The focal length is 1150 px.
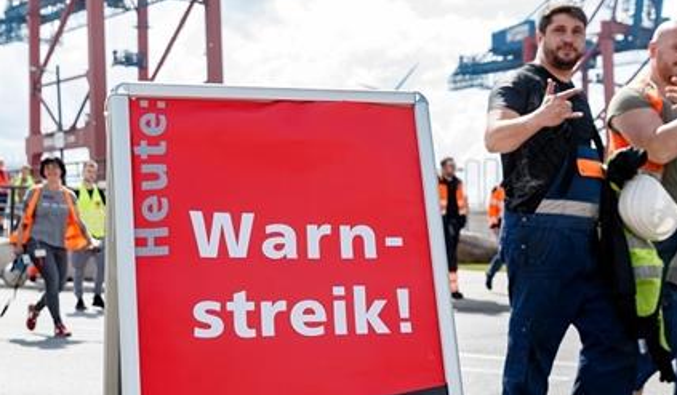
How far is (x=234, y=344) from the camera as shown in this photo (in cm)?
288

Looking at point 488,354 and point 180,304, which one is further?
point 488,354

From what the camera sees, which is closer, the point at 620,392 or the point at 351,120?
the point at 351,120

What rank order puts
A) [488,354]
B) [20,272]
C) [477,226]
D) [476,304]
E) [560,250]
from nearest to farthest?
1. [560,250]
2. [488,354]
3. [20,272]
4. [476,304]
5. [477,226]

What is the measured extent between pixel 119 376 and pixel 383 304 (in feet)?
2.31

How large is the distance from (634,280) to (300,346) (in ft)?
5.77

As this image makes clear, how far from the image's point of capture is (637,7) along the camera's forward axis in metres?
56.0

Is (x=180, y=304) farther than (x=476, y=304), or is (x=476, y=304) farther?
(x=476, y=304)

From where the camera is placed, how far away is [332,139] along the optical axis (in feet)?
10.2

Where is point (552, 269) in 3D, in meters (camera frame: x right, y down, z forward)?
(0.81, 0.27, 4.28)

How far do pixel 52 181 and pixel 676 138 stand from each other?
309 inches

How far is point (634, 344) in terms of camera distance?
4397 mm

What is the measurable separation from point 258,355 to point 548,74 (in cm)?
208

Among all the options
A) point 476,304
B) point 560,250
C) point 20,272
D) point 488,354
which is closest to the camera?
point 560,250

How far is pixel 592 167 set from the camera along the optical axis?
434 centimetres

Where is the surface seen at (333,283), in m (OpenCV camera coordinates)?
(-0.01, 0.22, 3.00)

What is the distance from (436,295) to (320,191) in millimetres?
412

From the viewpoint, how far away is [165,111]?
3.03 metres

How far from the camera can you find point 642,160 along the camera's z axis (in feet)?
14.0

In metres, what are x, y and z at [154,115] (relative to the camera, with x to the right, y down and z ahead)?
(-0.47, -0.21, 3.03)

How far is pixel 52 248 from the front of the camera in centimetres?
1090

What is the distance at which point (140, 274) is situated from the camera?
9.46ft

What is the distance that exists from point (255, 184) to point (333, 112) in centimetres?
30
